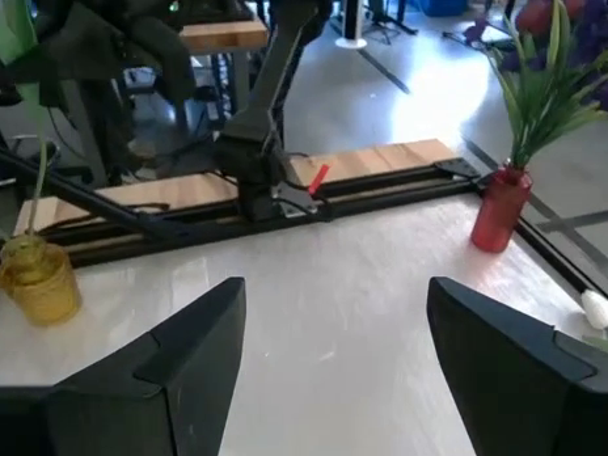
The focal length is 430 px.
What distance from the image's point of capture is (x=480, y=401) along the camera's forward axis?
3.23 inches

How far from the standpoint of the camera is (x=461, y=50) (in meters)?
3.90

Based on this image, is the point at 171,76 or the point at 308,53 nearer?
the point at 171,76

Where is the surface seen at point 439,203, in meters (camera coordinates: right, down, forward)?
(0.224, -0.040, 0.701)

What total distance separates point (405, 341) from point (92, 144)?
4.667ft

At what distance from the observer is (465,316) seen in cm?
8.6

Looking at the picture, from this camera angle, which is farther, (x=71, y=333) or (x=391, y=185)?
(x=391, y=185)

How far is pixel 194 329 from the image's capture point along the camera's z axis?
0.07 meters

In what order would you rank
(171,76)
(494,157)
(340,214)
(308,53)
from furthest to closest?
(308,53), (494,157), (340,214), (171,76)

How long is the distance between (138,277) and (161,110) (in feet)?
7.54

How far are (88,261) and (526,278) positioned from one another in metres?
0.60

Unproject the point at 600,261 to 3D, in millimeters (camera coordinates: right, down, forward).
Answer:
(1258, 142, 1774)

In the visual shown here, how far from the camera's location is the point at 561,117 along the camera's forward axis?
46.5 cm

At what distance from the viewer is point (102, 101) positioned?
5.060 ft

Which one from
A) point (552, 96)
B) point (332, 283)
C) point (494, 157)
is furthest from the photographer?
point (494, 157)

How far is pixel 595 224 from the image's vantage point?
1.97 metres

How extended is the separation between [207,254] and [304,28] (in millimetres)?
345

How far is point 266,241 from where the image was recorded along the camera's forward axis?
2.055 feet

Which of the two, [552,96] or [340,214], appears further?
[340,214]

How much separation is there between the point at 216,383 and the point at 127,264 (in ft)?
1.83

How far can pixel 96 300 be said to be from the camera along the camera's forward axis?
538 mm

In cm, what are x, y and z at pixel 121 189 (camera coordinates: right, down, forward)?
(-31.0, -6.6, 71.9)

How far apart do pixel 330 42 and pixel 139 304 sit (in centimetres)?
403.1
